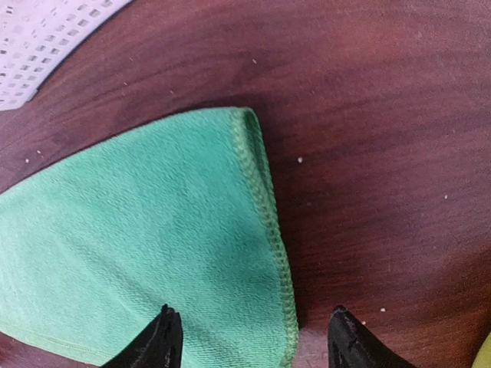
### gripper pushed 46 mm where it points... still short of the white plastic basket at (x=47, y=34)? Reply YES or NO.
YES

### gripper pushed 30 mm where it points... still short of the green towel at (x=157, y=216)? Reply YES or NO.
YES

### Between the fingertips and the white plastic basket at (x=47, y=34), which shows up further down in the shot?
The fingertips

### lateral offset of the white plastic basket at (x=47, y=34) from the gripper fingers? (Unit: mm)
133 mm left

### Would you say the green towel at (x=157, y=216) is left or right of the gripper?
Left

